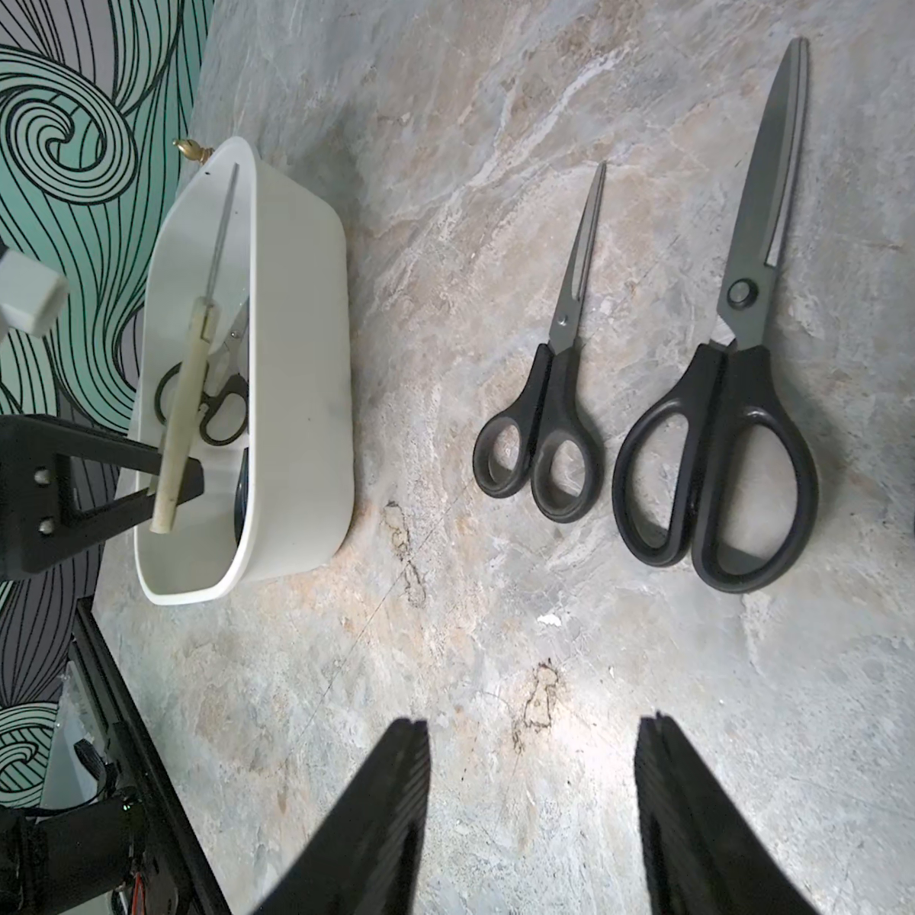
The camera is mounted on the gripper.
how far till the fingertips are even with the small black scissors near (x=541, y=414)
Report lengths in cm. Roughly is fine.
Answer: Approximately 14 cm.
